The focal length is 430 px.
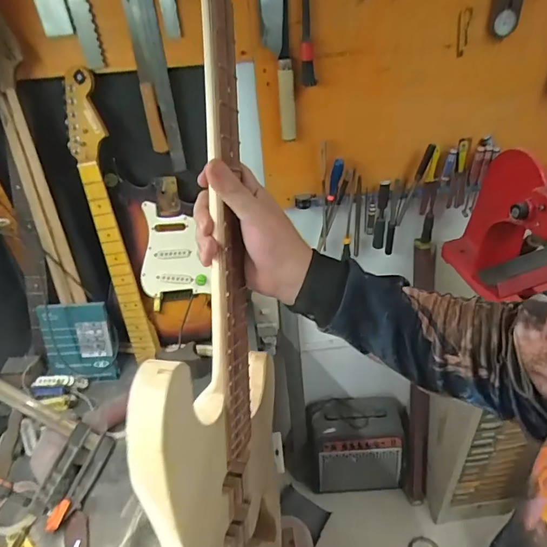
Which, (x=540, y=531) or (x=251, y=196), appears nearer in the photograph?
(x=540, y=531)

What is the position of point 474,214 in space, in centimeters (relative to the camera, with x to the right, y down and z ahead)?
(52.4, -15.5, 112.4)

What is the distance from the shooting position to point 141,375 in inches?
13.79

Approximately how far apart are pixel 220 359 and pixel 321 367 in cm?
106.5

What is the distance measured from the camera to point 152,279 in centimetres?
96.9

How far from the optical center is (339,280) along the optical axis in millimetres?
435

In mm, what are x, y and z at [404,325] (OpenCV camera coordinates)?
(129, 51, 423)

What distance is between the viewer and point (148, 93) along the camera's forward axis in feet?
2.810

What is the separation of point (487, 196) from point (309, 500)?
3.718ft

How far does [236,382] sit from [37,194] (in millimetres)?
671

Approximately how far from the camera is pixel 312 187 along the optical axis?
1.273m

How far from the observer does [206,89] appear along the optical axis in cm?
39.4

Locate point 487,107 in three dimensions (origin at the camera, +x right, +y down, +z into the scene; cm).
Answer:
(60.6, -47.0, 121.7)

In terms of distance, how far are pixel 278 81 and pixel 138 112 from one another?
29.6 cm

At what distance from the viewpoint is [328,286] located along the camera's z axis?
43.5cm

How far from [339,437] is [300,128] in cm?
98.0

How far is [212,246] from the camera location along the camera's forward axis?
41.4 centimetres

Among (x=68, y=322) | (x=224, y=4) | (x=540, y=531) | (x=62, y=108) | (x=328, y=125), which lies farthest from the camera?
(x=328, y=125)

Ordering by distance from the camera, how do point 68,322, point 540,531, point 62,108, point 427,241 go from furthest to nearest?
point 427,241 > point 68,322 > point 62,108 > point 540,531

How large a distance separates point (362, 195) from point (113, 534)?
2.791 ft

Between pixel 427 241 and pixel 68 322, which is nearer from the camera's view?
pixel 68 322

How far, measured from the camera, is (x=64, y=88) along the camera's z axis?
829 mm

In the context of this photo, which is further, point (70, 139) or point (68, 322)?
point (68, 322)
